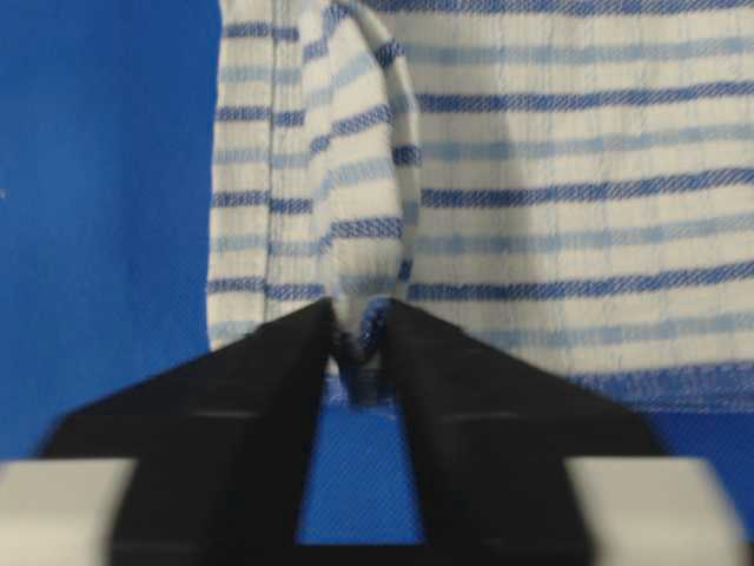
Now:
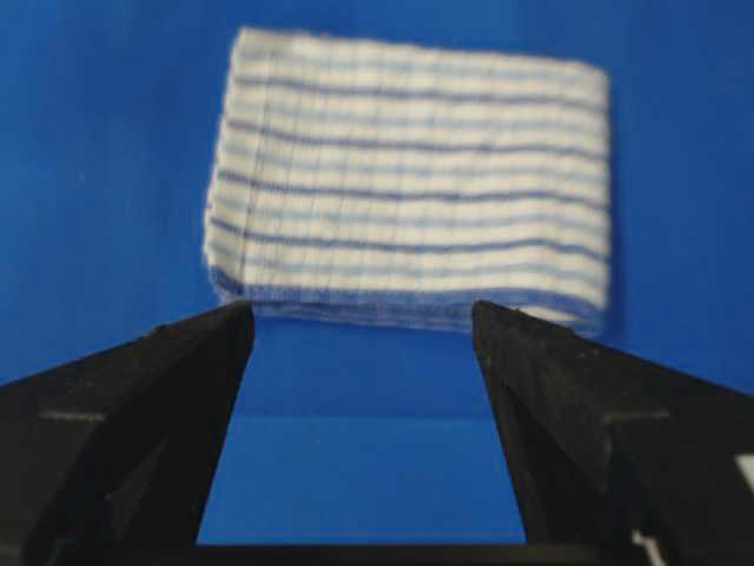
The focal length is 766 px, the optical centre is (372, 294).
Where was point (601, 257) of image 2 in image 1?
out of view
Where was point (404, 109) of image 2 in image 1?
[506, 40]
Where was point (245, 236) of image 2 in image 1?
[272, 290]
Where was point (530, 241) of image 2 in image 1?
[750, 265]
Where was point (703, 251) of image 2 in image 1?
out of view
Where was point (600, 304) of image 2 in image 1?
out of view
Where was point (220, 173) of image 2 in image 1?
[221, 190]
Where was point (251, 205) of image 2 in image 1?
[276, 235]
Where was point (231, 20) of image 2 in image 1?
out of view
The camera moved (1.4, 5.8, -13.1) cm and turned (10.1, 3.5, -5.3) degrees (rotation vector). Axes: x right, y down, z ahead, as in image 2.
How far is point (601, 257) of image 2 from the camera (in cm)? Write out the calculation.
Match in image 1: out of view, so can't triangulate
Depth ~ 32.8 cm
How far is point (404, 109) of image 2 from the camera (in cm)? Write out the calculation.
Match in image 1: (506, 40)
Lens distortion: small
With the camera's turn undone = (506, 40) rotated by (-10.1, -3.5, 5.3) degrees = (470, 195)
Disparity in y = 195 - 109 = 86 px
Pixels from centre = 195 - 294 = -99 px
Depth = (focal length * move down - pixels from centre * move ahead) / disparity = (766 * 5.8 - (-99) * (-13.1)) / 86 = (4442.8 - 1296.9) / 86 = 3145.9 / 86 = 36.6 cm
